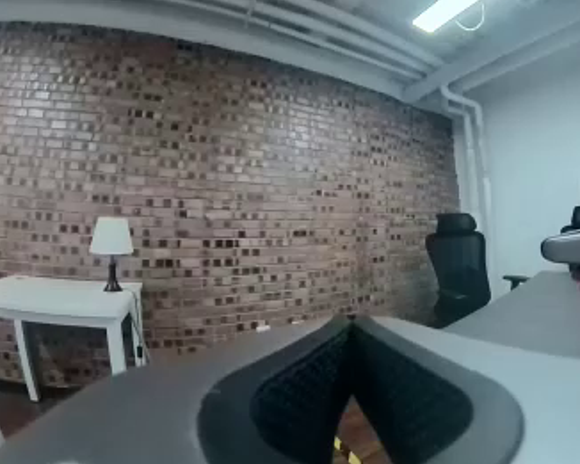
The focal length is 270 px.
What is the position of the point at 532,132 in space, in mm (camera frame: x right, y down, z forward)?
(2212, -859, 1711)

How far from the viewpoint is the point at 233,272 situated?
1785 mm

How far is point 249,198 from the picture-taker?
1814 mm

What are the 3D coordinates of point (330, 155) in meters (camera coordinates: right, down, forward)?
(0.305, -0.602, 2.033)

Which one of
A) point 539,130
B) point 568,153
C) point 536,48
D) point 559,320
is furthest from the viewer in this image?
point 539,130

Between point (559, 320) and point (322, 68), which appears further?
point (322, 68)

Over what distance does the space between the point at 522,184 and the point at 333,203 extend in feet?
5.967

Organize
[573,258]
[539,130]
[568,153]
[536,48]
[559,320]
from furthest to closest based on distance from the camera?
1. [539,130]
2. [568,153]
3. [536,48]
4. [559,320]
5. [573,258]

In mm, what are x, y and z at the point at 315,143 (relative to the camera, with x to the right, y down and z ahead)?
(186, -685, 1985)

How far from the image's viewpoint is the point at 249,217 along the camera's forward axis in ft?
5.963

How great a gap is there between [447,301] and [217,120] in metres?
1.985

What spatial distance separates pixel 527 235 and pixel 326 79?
2.347m

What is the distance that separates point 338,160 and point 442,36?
1723 mm

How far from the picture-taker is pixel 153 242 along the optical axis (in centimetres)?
160.9

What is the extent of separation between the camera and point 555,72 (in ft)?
4.525

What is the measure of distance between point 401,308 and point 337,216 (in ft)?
3.523

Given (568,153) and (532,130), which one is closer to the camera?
(568,153)

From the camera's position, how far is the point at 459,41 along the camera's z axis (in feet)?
6.295

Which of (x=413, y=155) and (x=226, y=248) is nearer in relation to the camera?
(x=226, y=248)

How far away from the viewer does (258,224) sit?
1843 mm

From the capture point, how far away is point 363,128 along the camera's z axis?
7.060ft

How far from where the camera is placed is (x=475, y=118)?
2.084m

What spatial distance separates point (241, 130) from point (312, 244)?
0.958 metres
